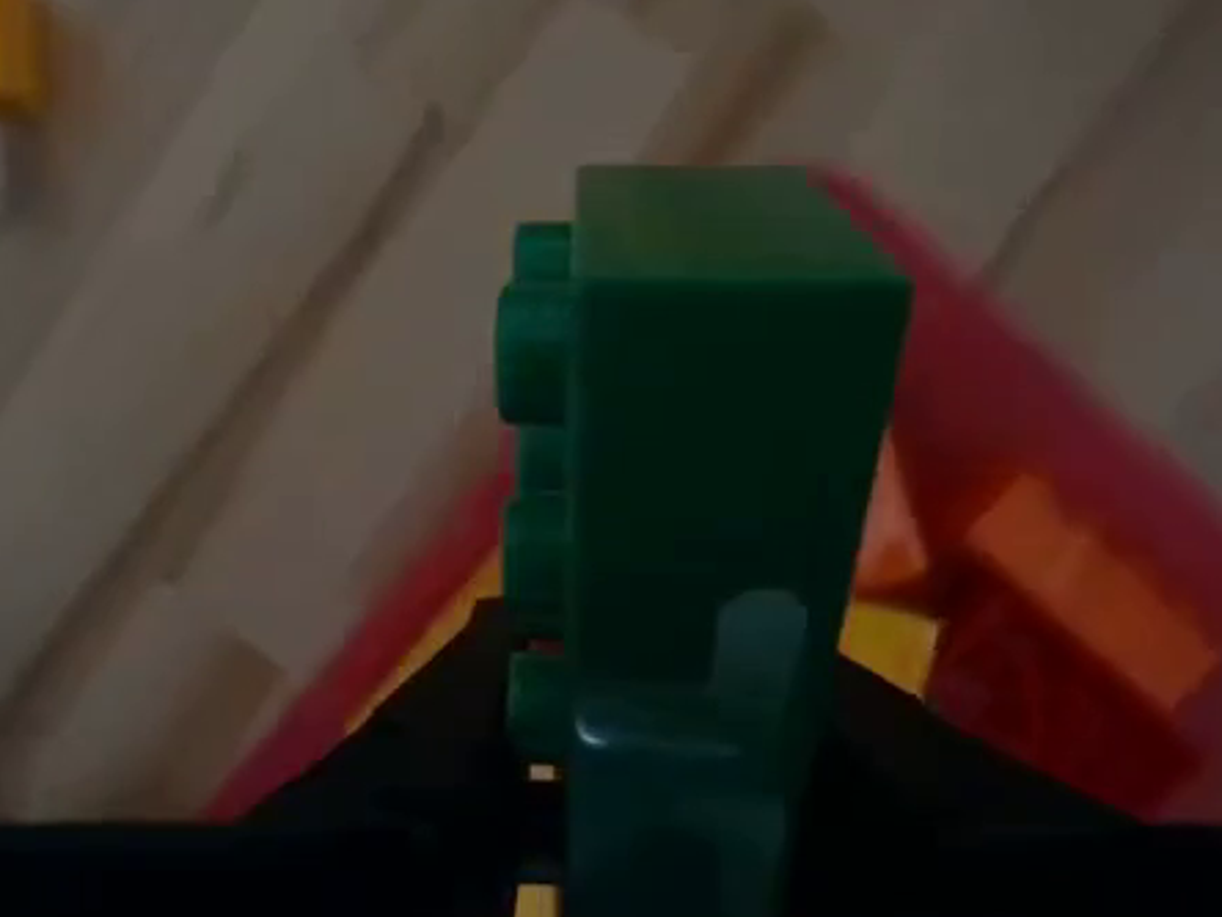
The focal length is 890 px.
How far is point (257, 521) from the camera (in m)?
0.255
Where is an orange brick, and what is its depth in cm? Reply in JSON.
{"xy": [1083, 585], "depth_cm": 20.3}
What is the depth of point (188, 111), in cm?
24.9
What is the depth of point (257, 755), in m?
0.261
